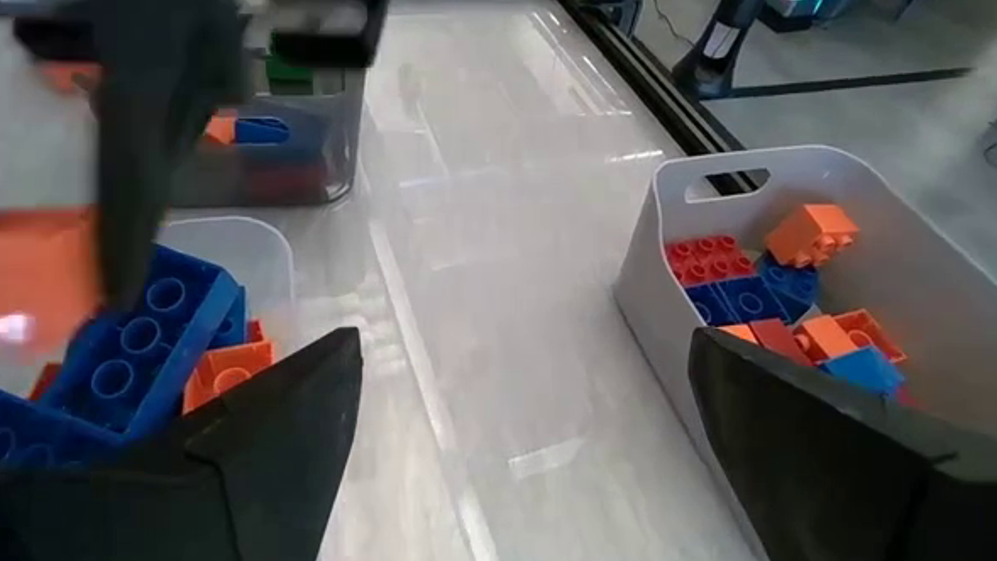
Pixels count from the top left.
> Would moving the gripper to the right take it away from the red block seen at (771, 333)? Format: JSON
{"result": false}
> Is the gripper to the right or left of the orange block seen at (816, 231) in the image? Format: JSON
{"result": "left"}
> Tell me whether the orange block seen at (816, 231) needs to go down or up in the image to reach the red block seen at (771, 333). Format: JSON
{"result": "down"}
